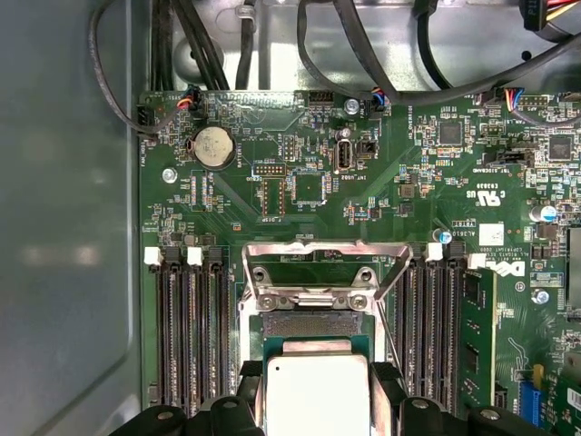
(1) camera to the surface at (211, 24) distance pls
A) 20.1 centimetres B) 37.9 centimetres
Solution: A)
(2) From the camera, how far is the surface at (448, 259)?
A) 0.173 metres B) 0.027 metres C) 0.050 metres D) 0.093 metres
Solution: A)
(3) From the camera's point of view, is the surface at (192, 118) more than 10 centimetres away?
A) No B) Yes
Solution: B)
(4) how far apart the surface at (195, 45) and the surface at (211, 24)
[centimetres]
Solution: 1.9 centimetres
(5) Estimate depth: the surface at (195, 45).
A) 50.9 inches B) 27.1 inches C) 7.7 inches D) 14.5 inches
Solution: C)
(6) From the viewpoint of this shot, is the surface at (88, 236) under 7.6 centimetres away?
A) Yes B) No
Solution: B)
